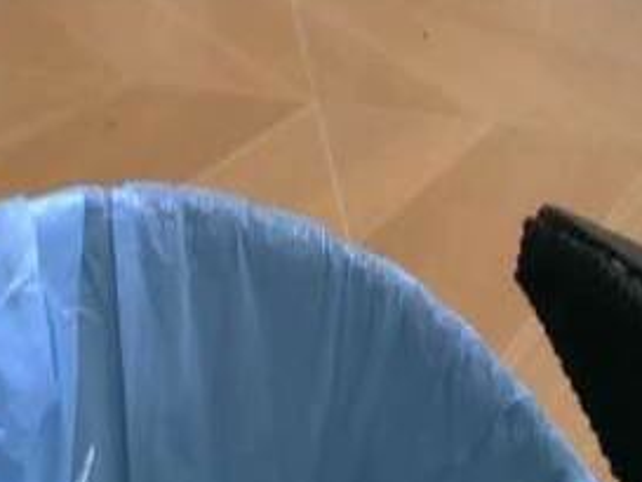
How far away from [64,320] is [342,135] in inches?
22.77

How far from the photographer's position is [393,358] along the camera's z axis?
27.6cm

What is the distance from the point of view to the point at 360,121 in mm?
862

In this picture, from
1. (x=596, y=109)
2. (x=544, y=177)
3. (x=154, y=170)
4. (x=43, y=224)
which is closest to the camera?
(x=43, y=224)

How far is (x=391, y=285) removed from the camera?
276 millimetres

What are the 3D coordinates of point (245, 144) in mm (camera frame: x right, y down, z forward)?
(-79, -75, 789)

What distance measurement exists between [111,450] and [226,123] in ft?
1.737

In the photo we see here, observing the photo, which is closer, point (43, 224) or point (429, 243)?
point (43, 224)

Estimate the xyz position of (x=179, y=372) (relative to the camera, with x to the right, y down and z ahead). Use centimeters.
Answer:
(-5.6, 3.9, 29.6)

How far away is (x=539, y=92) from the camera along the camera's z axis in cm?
99.0

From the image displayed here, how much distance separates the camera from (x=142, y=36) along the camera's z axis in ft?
2.922

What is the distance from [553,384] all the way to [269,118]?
0.347 meters

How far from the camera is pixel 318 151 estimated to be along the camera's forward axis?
31.80 inches

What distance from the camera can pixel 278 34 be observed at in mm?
958

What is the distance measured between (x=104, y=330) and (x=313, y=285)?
8.2 centimetres

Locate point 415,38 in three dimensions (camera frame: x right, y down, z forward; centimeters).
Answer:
(11.6, -19.7, 102.3)

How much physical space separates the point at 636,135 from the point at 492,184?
0.766ft

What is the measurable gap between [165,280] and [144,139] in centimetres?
49.2

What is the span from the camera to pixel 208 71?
867mm

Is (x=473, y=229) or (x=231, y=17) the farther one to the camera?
(x=231, y=17)

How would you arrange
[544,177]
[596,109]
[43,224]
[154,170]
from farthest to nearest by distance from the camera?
[596,109]
[544,177]
[154,170]
[43,224]

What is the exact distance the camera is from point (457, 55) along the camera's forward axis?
1019 millimetres

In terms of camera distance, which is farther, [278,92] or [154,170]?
[278,92]
